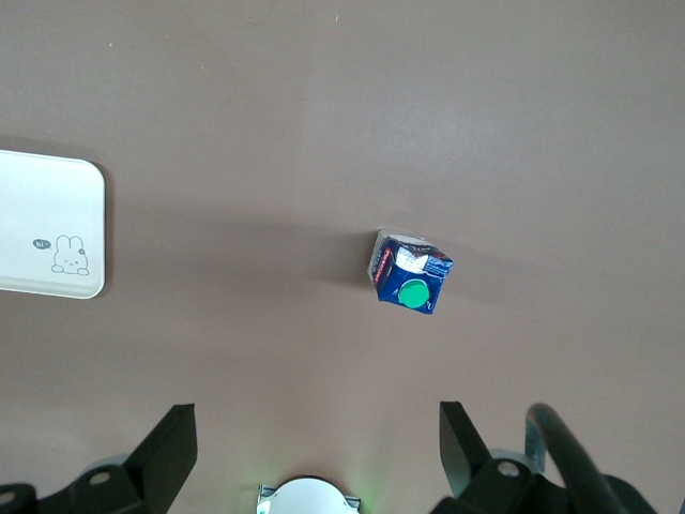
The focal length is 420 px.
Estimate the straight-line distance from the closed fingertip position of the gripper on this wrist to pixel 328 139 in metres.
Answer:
0.513

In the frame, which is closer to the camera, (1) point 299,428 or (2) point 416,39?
(2) point 416,39

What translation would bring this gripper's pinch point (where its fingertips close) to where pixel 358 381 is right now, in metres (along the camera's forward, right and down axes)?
(0.541, 0.033, 0.150)

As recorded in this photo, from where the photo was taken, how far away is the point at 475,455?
0.115 meters

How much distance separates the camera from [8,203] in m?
0.635

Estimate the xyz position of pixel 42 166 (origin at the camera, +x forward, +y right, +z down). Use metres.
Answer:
(0.623, -0.460, -0.140)

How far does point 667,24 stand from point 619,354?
50.3cm

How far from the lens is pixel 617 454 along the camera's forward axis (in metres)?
0.731

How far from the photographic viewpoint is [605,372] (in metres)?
0.696

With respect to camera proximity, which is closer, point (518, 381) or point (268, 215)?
point (268, 215)

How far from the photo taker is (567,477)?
10.8cm

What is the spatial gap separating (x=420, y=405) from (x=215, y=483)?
1.318 ft

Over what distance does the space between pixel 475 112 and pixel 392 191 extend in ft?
0.545

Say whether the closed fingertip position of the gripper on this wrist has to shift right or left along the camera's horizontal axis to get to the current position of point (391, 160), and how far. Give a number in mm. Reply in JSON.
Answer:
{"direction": "right", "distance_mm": 80}

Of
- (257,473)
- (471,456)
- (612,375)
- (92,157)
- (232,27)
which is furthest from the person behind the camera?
(257,473)

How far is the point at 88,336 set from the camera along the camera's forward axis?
691 millimetres

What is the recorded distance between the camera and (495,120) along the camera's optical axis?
23.99 inches

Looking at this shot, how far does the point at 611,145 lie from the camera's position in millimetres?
615

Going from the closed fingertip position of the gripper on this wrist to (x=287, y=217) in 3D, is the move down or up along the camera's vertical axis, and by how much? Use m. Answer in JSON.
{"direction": "up", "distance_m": 0.123}

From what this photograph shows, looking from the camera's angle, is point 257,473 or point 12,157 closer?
point 12,157

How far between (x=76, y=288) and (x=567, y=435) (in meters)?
0.725

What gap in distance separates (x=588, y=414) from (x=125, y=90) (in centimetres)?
91.6

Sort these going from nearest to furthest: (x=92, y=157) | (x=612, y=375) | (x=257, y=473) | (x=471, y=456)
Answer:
(x=471, y=456), (x=92, y=157), (x=612, y=375), (x=257, y=473)

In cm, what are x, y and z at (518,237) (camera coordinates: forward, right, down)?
(64.7, 27.2, -3.4)

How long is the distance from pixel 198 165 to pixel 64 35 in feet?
0.841

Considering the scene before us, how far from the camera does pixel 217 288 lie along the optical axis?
0.670 metres

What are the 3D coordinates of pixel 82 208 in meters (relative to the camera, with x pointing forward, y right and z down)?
(0.635, -0.405, -0.078)
